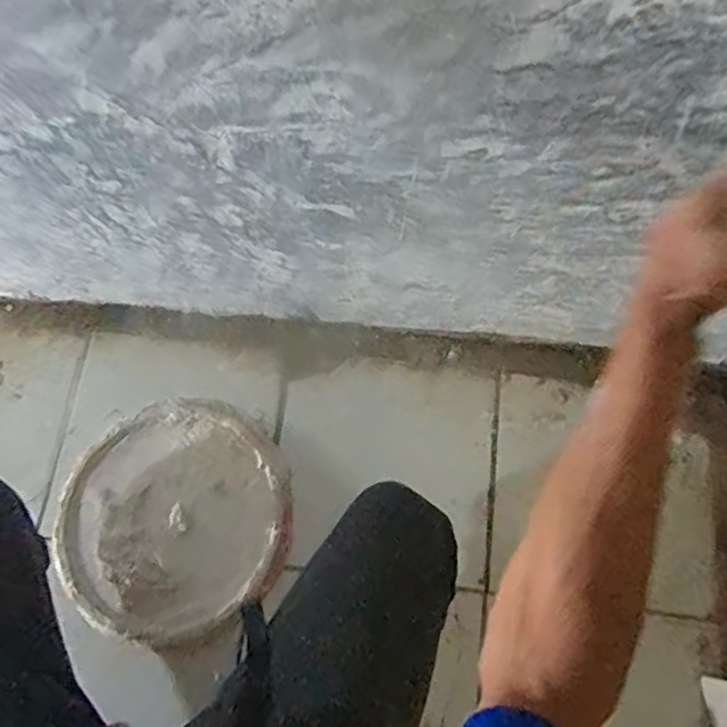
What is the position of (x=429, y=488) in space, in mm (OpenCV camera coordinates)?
(92, 172, 875)

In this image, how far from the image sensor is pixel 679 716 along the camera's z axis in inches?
32.14

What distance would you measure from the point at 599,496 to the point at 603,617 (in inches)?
2.74

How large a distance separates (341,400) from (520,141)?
0.507 meters

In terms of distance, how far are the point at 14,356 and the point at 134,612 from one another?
41.5 cm

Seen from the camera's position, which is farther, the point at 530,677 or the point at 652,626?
the point at 652,626

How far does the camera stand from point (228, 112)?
1.599 feet

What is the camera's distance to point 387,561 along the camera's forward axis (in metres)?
0.668

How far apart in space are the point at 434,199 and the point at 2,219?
0.483 metres

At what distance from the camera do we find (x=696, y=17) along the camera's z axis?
360 mm

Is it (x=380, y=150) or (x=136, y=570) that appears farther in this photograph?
(x=136, y=570)

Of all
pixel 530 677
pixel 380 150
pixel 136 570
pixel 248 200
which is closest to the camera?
pixel 530 677

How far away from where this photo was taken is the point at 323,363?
0.918 metres

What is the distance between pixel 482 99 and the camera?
1.457 ft

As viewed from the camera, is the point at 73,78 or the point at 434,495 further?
the point at 434,495

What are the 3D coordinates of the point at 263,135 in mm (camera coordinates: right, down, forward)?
(-84, -191, 513)

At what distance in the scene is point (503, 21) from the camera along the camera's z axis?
376 millimetres

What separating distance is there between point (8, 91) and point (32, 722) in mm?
555

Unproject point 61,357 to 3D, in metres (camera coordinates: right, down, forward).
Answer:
(-0.449, -0.010, 0.934)

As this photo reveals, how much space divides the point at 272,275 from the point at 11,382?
1.486 feet

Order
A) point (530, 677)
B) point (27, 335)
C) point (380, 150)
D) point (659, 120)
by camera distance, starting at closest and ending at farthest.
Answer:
point (530, 677) → point (659, 120) → point (380, 150) → point (27, 335)

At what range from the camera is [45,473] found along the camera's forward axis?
2.893 ft

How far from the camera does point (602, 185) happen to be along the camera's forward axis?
523 millimetres
